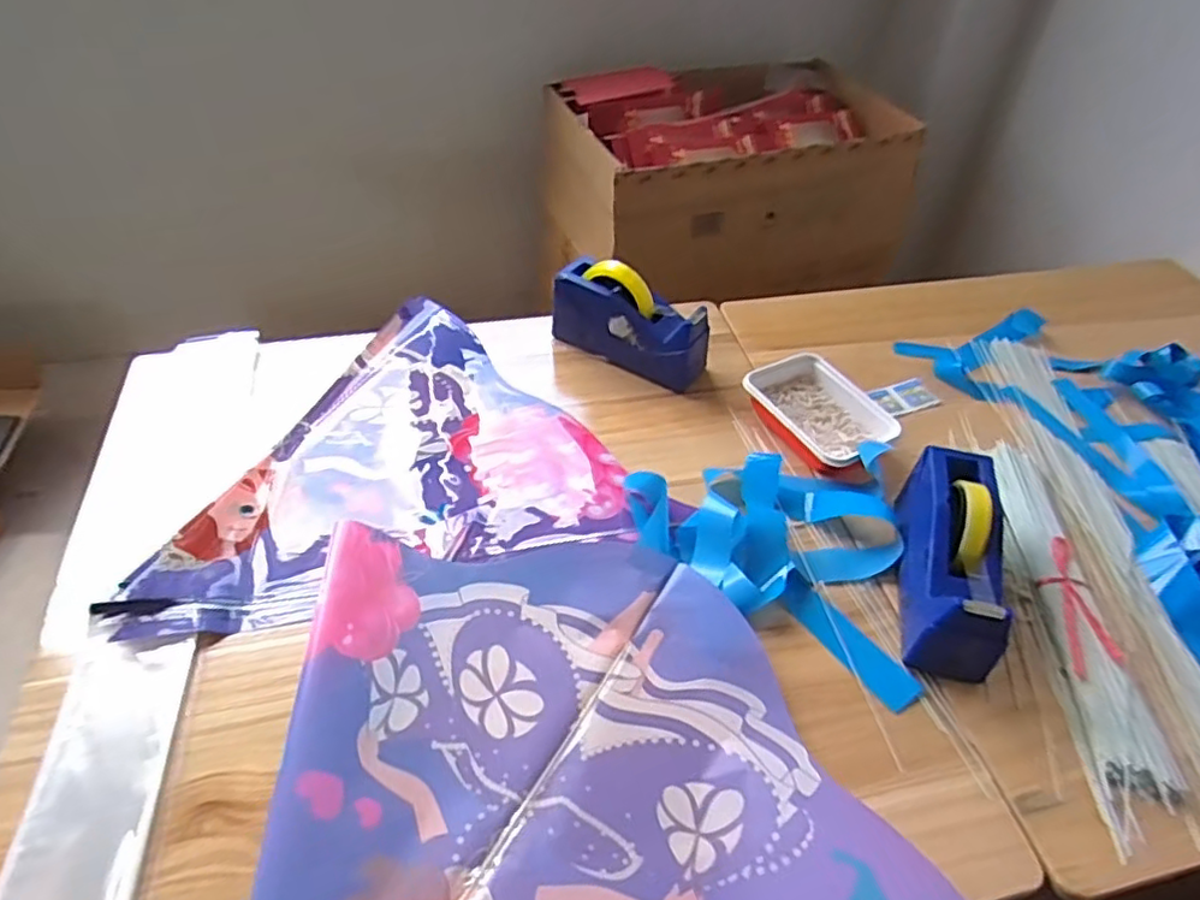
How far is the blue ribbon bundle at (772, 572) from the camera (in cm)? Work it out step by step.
Endpoints: (625, 495), (923, 689)
Actual size ~ 35.9 cm
Apparent size = sqrt((923 - 625)**2 + (689 - 495)**2) = 356 px
Focal length ~ 720 px
Depth = focal length * actual size / apparent size = 720 * 35.9 / 356 = 72.6 cm
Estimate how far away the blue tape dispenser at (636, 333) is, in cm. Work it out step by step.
Endpoints: (553, 285), (707, 354)
Actual size ~ 21.2 cm
Apparent size = sqrt((707 - 553)**2 + (354 - 285)**2) = 169 px
Depth = focal length * actual size / apparent size = 720 * 21.2 / 169 = 90.3 cm
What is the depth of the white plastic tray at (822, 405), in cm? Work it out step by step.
Endpoints: (756, 368), (858, 462)
Actual size ~ 16.4 cm
Apparent size = sqrt((858 - 756)**2 + (462 - 368)**2) = 139 px
Depth = focal length * actual size / apparent size = 720 * 16.4 / 139 = 84.9 cm
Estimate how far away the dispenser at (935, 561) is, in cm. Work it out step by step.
Endpoints: (946, 447), (960, 682)
Actual size ~ 22.0 cm
Apparent size = sqrt((960 - 946)**2 + (682 - 447)**2) = 235 px
Depth = focal length * actual size / apparent size = 720 * 22.0 / 235 = 67.4 cm
